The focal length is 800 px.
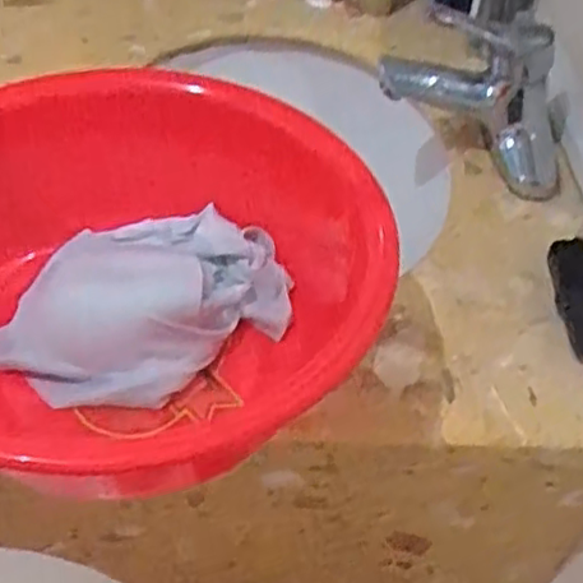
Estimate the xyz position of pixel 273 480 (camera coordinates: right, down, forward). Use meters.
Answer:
(-0.013, 0.141, 0.598)

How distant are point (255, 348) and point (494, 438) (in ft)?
0.56

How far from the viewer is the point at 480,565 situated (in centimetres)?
72.0

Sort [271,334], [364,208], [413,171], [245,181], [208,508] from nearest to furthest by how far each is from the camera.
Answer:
1. [364,208]
2. [271,334]
3. [208,508]
4. [245,181]
5. [413,171]

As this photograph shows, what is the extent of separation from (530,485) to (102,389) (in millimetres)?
329

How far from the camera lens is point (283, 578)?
0.73 metres

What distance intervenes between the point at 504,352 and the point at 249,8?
0.54 metres

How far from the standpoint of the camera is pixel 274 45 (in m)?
0.92

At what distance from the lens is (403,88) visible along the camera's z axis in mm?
709

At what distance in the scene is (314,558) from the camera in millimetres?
700

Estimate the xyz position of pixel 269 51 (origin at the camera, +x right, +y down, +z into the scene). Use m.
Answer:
(-0.025, -0.273, 0.915)

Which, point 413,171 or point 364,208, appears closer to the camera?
point 364,208

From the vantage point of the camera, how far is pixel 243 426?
21.19 inches

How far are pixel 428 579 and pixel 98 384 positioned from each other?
39.7cm

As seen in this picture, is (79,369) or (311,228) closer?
(79,369)

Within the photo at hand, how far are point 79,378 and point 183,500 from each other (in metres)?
0.15

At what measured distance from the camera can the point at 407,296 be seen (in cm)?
60.5

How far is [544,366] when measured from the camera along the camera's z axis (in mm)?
573

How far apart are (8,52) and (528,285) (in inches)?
23.60

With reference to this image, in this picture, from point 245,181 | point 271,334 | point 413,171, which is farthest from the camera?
point 413,171

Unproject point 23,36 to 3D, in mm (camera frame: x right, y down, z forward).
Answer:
(-287, -274, 856)

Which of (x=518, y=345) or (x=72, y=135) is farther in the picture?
(x=72, y=135)

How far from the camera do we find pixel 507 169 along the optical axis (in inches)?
28.45
